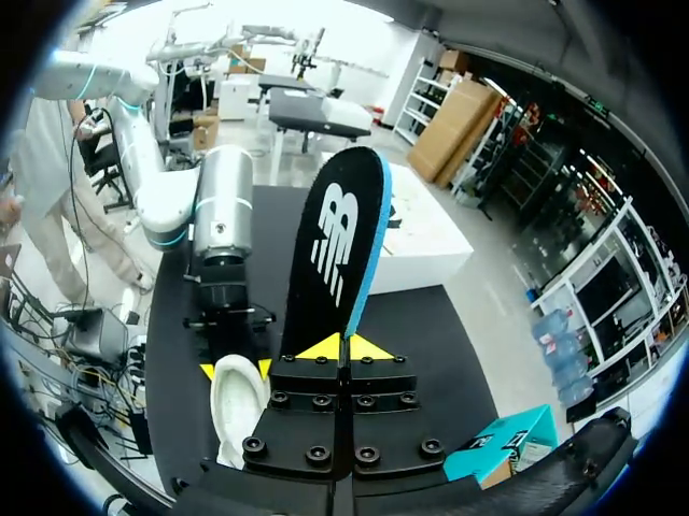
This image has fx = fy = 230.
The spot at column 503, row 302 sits 1.87 m from the camera.
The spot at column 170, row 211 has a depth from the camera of 0.27 m.
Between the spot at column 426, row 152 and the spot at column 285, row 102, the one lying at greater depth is the spot at column 426, row 152.
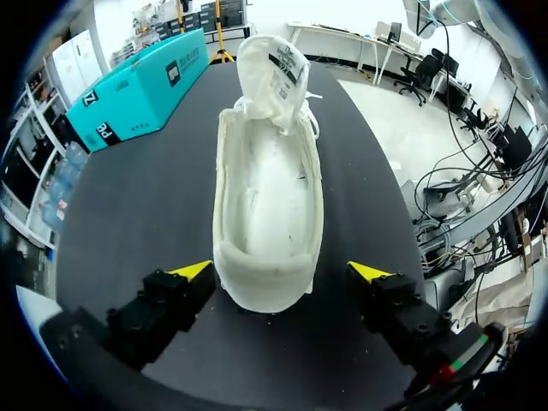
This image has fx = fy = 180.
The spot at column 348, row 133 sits 0.28 m from the camera.
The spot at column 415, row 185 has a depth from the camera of 0.73 m.
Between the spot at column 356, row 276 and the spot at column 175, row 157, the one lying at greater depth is the spot at column 175, row 157.
